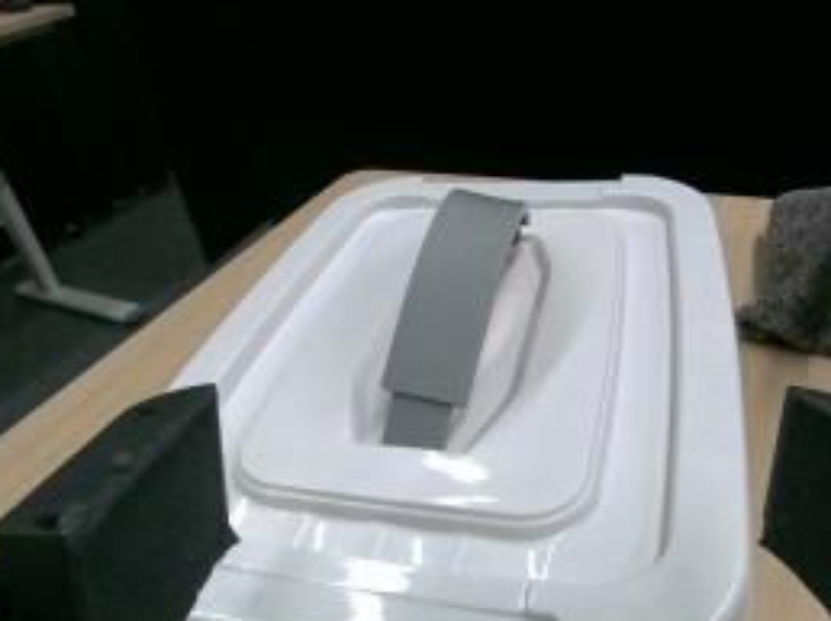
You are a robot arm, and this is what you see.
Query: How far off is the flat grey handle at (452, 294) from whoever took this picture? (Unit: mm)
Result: approx. 192 mm
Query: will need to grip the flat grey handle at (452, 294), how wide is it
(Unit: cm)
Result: approx. 2.3 cm
